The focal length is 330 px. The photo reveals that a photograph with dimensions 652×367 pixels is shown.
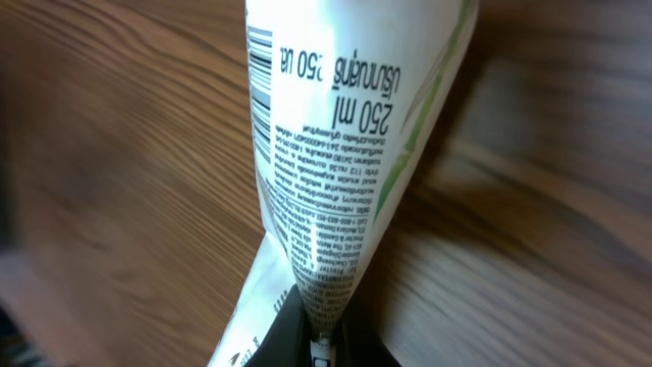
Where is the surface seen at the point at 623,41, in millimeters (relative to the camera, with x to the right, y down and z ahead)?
(67, -31, 73)

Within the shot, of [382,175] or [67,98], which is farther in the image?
[67,98]

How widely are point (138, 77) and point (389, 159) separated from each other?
158 mm

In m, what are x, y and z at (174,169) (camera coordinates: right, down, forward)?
(-0.077, -0.006, 0.172)

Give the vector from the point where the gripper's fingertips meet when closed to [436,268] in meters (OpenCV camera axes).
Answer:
(0.038, -0.006, 0.014)

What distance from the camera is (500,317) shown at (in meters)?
0.10

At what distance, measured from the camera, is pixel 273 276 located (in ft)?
0.34

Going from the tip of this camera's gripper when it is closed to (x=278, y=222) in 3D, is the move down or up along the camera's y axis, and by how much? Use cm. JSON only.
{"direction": "up", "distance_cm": 2.5}

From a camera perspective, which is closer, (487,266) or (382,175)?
(382,175)

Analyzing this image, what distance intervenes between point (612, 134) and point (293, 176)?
76 millimetres

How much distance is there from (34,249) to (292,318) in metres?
0.38

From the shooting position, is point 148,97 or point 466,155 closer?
point 466,155

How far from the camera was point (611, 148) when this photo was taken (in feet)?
0.26

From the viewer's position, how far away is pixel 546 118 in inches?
3.30

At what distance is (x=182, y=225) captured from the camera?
7.08 inches

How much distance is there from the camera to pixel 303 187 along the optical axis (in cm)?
7.0

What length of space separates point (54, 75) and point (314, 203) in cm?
24.2

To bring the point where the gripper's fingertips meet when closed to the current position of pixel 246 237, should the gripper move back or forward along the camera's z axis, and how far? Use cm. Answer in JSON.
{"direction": "forward", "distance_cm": 6.0}

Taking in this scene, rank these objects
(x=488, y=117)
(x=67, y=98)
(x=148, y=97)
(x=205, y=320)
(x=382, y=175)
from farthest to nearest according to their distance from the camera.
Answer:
1. (x=67, y=98)
2. (x=205, y=320)
3. (x=148, y=97)
4. (x=488, y=117)
5. (x=382, y=175)

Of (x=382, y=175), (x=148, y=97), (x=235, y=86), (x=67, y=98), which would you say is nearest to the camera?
(x=382, y=175)

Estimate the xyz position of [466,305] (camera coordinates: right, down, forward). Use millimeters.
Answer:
(46, 40, 106)

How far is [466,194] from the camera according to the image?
98mm

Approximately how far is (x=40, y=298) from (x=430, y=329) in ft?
1.40

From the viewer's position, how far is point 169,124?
0.543ft

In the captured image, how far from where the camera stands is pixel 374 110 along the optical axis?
0.202 feet

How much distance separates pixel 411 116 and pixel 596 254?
6.5cm

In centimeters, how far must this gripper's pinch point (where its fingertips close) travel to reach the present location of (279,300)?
1.4
